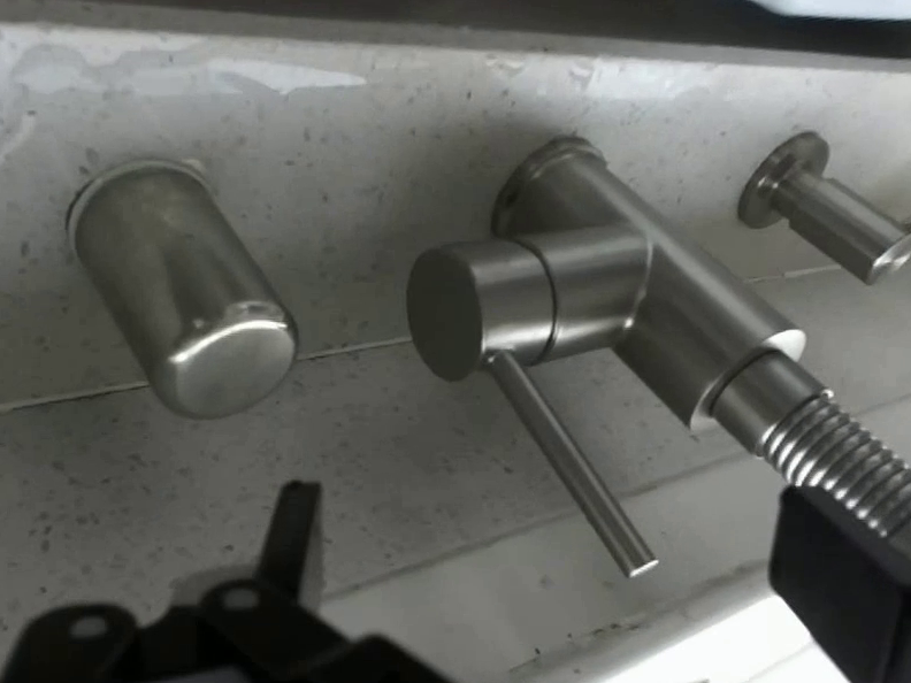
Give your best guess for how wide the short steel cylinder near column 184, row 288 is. Around 4.0 cm
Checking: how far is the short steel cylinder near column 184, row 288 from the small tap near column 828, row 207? Around 32.7 cm
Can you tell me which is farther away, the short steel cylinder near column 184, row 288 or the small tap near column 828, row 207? The small tap
